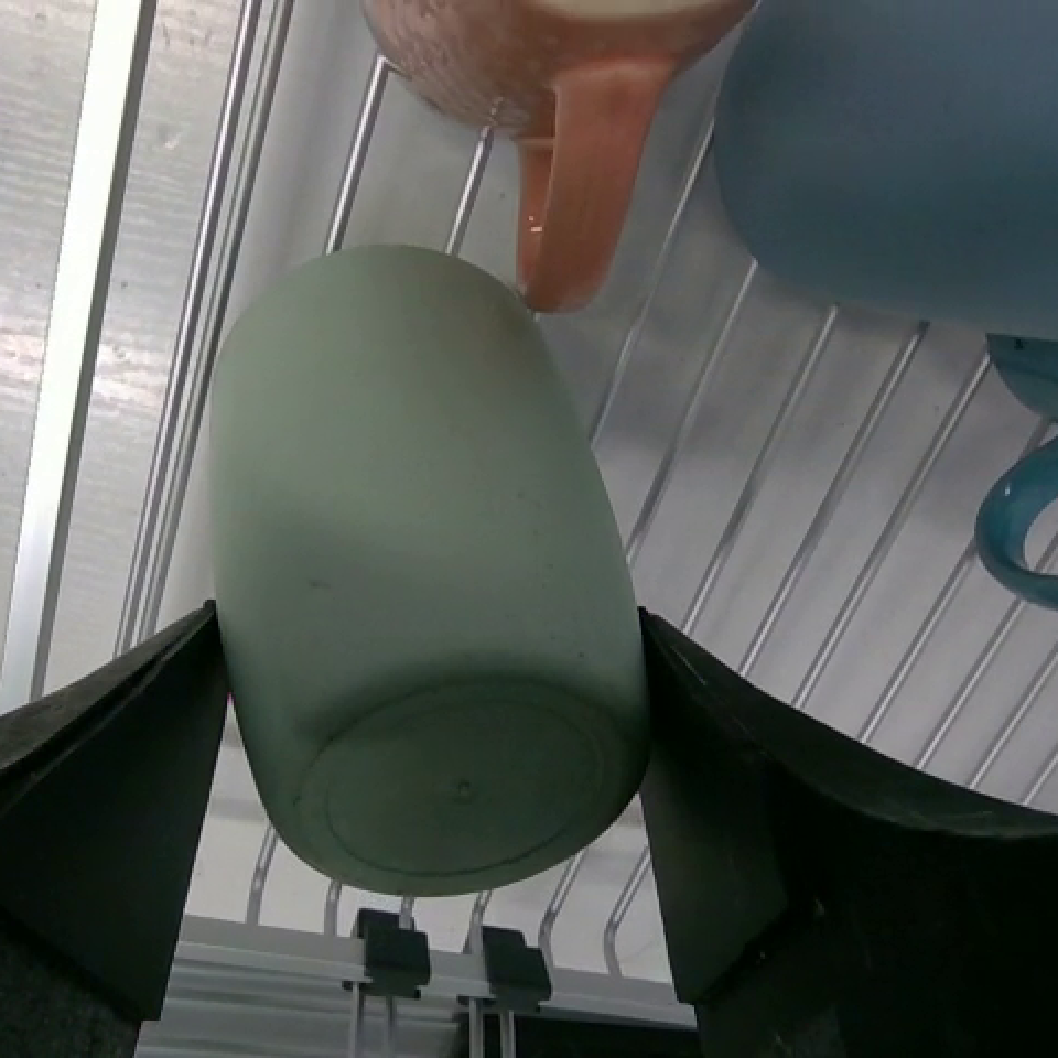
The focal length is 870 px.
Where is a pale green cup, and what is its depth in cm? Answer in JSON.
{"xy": [426, 596], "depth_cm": 10.7}
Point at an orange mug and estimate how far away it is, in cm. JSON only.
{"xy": [567, 76], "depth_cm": 11.4}
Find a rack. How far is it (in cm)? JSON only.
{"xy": [799, 450], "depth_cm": 27.1}
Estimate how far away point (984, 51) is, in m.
0.117
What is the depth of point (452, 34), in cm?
12.4
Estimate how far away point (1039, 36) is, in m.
0.109
